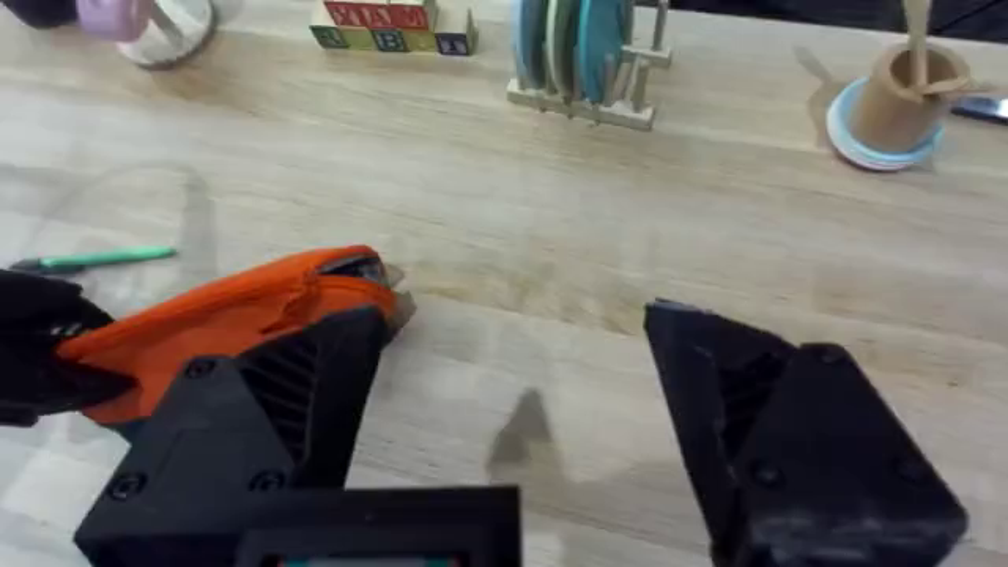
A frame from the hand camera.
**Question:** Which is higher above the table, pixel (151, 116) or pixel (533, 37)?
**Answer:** It's pixel (533, 37).

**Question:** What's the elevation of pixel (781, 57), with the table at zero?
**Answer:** Its height is 0.0 cm.

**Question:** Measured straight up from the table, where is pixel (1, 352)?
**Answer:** Its height is 12.8 cm.

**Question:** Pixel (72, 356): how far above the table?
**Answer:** It's 9.2 cm up.

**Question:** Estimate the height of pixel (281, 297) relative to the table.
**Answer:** Its height is 8.4 cm.

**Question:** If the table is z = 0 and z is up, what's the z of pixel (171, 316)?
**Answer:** Its height is 9.2 cm.

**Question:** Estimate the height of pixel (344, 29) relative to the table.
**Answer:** Its height is 2.5 cm.

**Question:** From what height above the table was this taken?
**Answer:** The camera is at 42.8 cm.

